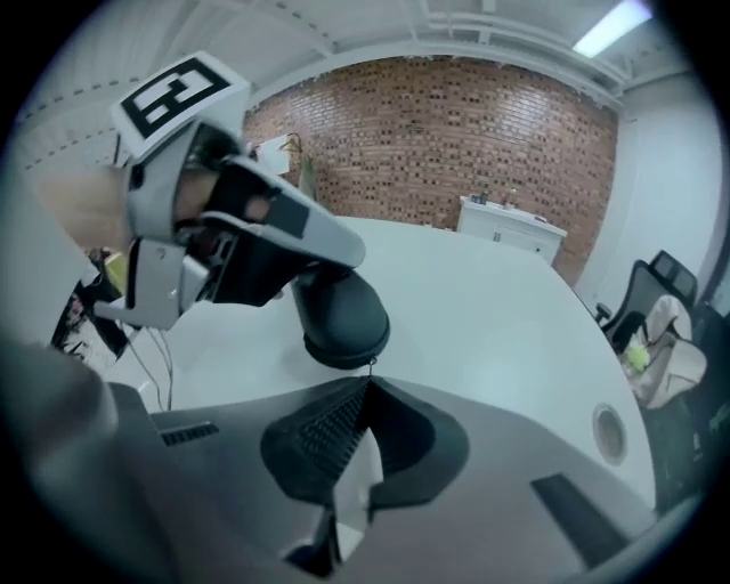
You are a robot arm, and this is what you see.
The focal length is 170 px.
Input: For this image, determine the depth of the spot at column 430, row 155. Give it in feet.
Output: 5.0
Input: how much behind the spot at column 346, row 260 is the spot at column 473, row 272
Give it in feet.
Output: 0.6
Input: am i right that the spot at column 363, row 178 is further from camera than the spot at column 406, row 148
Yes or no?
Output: Yes.
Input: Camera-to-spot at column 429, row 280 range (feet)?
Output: 0.9
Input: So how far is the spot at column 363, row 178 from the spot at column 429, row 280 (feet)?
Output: 7.1
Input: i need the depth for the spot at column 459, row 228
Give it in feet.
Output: 5.4
